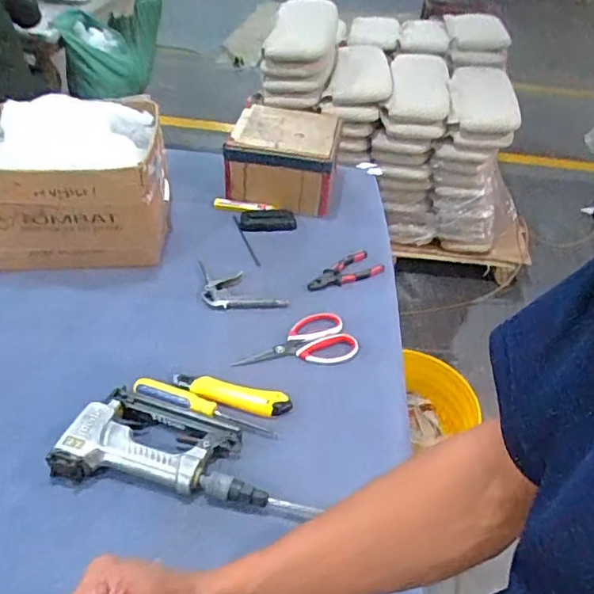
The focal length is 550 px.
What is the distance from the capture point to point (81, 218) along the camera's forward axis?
885mm

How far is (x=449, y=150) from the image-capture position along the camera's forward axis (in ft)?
6.087

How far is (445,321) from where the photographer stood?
6.774 feet

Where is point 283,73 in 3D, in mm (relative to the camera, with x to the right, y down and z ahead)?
(-41, -706, 1749)

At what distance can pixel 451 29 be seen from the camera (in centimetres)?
209.1

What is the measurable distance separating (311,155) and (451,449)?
799mm

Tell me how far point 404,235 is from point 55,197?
1.505 metres

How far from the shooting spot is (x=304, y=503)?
0.665m

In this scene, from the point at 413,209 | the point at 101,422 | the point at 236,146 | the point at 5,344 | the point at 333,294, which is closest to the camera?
the point at 101,422

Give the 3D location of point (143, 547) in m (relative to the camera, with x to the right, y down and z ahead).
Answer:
(-0.169, 0.276, 0.610)

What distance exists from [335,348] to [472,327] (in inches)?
52.13

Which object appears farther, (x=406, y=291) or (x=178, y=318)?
(x=406, y=291)

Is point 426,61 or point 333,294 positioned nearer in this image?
point 333,294

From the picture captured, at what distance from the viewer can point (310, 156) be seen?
1089mm

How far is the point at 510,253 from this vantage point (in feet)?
7.378

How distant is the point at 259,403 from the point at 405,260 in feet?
5.088

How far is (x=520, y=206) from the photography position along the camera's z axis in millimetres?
2692

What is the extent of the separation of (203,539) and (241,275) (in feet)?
1.534

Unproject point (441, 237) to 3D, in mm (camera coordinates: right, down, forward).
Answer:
(554, -226, 2125)

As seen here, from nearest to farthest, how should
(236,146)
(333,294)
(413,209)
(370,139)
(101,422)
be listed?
(101,422)
(333,294)
(236,146)
(370,139)
(413,209)

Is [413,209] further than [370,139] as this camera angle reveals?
Yes

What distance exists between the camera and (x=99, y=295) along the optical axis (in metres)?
0.916

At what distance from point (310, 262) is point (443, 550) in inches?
28.95
